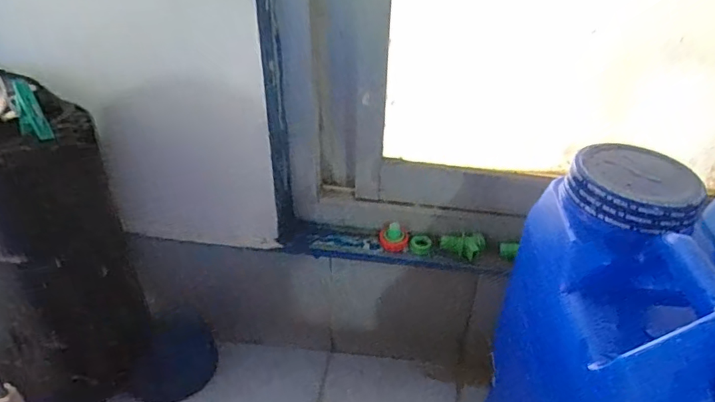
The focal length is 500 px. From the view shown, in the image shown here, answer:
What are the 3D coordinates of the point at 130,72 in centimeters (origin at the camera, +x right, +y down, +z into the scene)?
(-24.8, -14.0, 60.7)

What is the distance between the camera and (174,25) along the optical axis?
22.32 inches

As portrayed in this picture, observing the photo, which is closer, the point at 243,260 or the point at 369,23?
the point at 369,23

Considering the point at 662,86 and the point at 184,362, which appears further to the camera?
the point at 184,362

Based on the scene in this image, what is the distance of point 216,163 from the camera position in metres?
0.654

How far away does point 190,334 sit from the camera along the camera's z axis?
72.5cm

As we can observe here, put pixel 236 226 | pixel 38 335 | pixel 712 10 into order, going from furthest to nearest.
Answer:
pixel 236 226
pixel 38 335
pixel 712 10

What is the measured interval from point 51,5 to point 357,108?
0.325 metres

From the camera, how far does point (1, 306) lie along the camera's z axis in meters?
0.570

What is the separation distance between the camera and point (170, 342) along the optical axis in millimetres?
711

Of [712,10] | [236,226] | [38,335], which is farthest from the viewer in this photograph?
[236,226]

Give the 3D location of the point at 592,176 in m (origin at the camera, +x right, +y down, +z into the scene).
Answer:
(0.212, -0.022, 0.430)

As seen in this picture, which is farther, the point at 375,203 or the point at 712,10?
the point at 375,203

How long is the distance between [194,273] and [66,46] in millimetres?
304

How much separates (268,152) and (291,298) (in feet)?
0.766

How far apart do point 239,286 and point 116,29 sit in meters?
0.346

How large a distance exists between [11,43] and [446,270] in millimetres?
560

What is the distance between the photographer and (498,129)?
2.283ft

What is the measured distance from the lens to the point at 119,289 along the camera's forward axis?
63.5cm

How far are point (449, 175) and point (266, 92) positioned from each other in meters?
0.242

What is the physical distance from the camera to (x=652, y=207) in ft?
1.299

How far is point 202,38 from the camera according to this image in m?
0.567

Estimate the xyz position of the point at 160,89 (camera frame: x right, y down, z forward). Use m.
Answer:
(-0.219, -0.124, 0.613)
